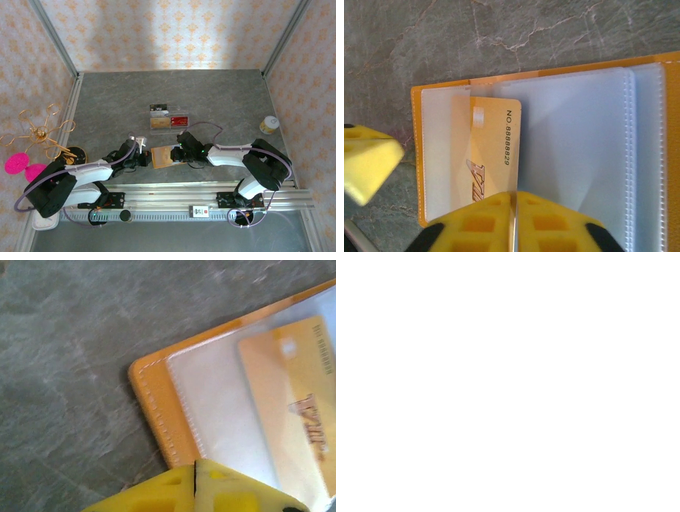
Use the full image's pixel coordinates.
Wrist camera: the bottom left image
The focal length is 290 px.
Input: Work out how the tool tip must move in its own frame to touch the card holder at (157, 398). Use metres. Tell me briefly.
Output: You'd move 0.015 m left, 0.018 m up and 0.019 m forward.
Input: Along the direction of approach, how far does the credit card at (295, 405) lie ahead of the tips? Use metres. Tell me briefly.
Output: Around 0.044 m forward.
Input: Which side would I find the credit card at (295, 405) on relative to my fingers, left or right? Tell me briefly.
Output: Hmm, right.
